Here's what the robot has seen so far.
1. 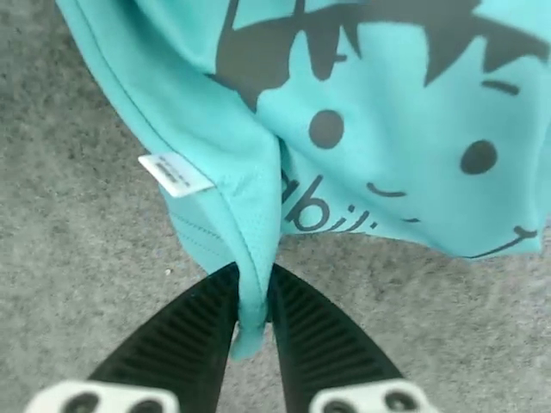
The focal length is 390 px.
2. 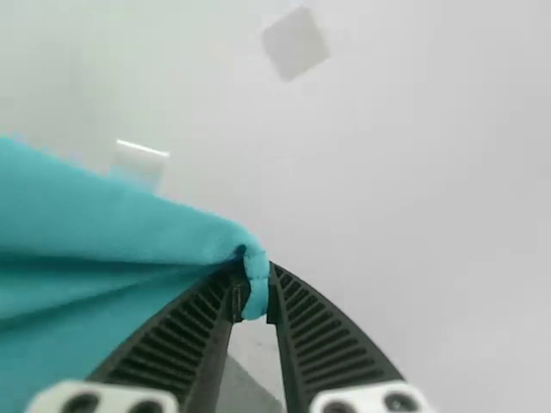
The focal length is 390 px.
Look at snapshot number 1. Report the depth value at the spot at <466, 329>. 19.9 centimetres, roughly.
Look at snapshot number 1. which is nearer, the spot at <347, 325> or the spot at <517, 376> It's the spot at <347, 325>.
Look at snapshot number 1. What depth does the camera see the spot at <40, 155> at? Estimated at 15.8 centimetres.
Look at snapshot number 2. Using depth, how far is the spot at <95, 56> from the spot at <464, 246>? Just about 50.0 centimetres.
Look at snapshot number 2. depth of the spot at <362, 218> About 49.6 centimetres.
